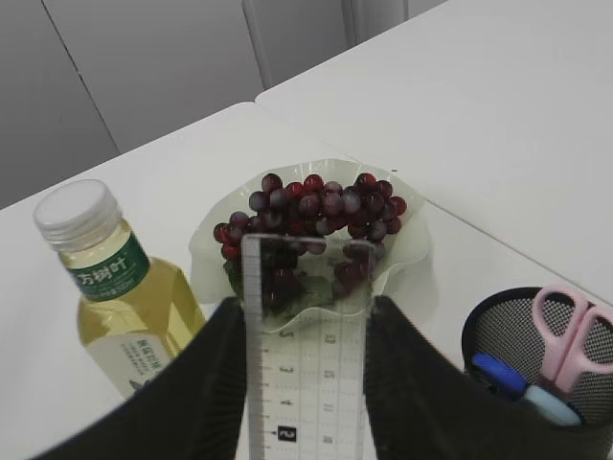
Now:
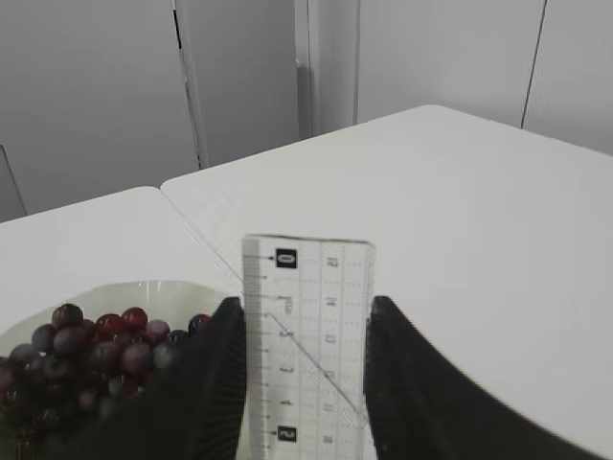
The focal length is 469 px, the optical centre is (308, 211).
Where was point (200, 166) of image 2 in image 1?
[262, 86]
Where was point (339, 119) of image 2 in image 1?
[386, 18]
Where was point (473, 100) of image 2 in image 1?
out of view
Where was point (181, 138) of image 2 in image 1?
[242, 61]
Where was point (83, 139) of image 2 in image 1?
[157, 76]
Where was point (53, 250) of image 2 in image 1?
[190, 163]
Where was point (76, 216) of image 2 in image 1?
[194, 135]
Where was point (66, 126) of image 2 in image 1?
[140, 65]
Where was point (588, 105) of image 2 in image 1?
out of view
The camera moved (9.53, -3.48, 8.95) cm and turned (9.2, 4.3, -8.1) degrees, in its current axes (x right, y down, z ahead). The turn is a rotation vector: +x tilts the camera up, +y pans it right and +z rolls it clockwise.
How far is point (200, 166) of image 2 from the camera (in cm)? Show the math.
Same point in image 1: (262, 86)
Lens distortion: small
Without the rotation = (262, 86) rotated by (-9.2, -4.3, 8.1) degrees = (241, 156)
Shift in x = 241 - 200 = 41 px
Pixels from centre = 241 - 308 = -67 px
Depth = (focal length * move right - pixels from centre * move ahead) / shift = (469 * 9.53 - (-67) * 8.95) / 41 = (4469.57 - (-599.65)) / 41 = 5069.22 / 41 = 123.6 cm
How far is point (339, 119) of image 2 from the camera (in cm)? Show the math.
Same point in image 1: (386, 18)
Lens distortion: small
Without the rotation = (386, 18) rotated by (-9.2, -4.3, 8.1) degrees = (367, 112)
Shift in x = 367 - 339 = 28 px
Pixels from centre = 367 - 308 = 59 px
Depth = (focal length * move right - pixels from centre * move ahead) / shift = (469 * 9.53 - 59 * 8.95) / 28 = (4469.57 - 528.05) / 28 = 3941.52 / 28 = 140.8 cm
